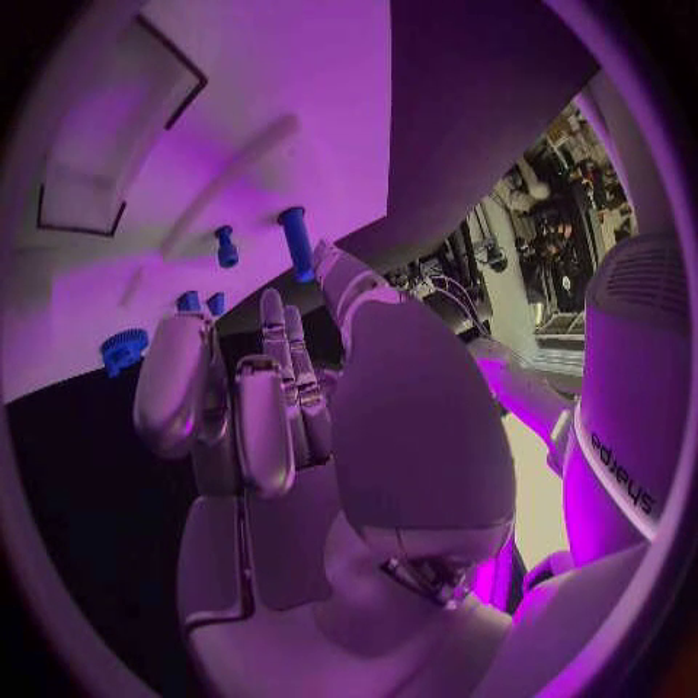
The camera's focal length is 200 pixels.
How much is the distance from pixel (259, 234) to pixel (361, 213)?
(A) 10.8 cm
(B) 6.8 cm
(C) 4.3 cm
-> (A)
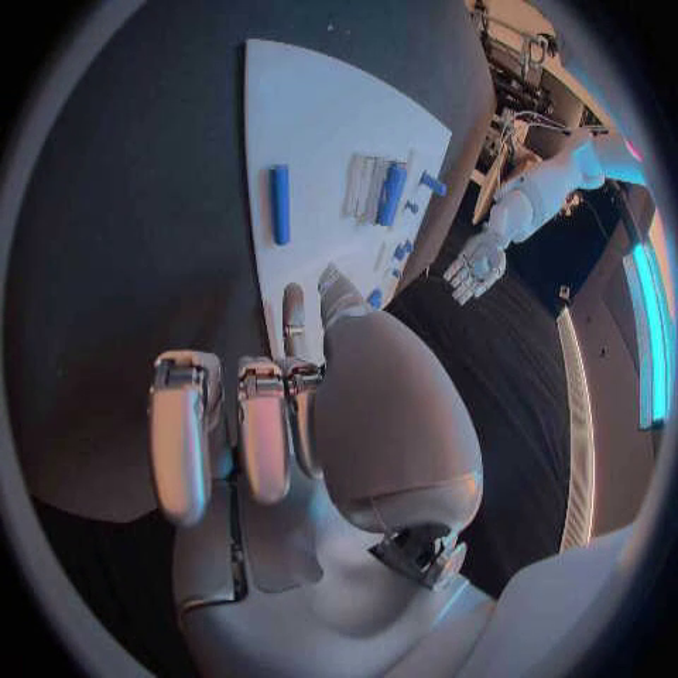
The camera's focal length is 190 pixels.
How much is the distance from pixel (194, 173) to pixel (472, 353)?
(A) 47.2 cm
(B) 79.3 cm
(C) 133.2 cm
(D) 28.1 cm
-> (C)
